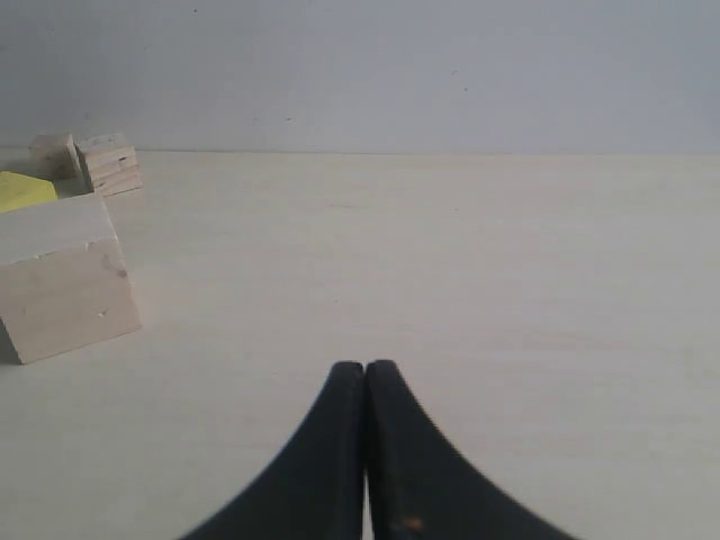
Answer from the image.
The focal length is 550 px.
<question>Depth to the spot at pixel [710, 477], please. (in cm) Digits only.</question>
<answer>30.2</answer>
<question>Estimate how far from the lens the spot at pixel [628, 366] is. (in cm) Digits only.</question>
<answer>37.4</answer>
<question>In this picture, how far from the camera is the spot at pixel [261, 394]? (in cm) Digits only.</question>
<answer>35.6</answer>
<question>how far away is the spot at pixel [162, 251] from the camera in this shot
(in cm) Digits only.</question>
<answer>49.9</answer>
